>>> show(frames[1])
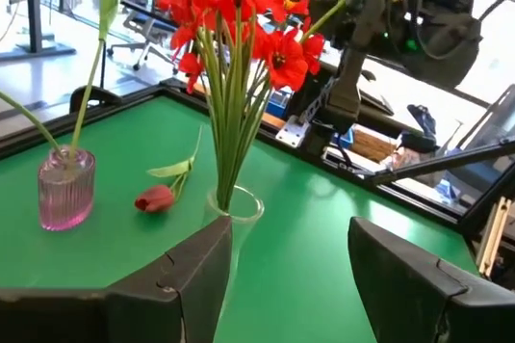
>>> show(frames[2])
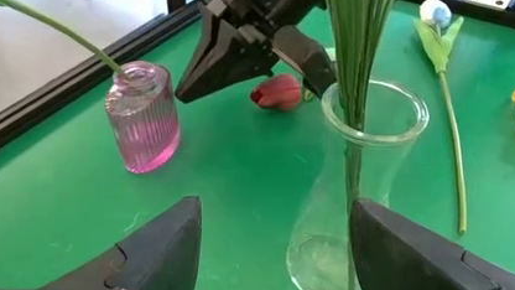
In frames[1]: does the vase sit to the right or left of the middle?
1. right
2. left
2
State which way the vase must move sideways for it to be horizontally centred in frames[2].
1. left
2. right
1
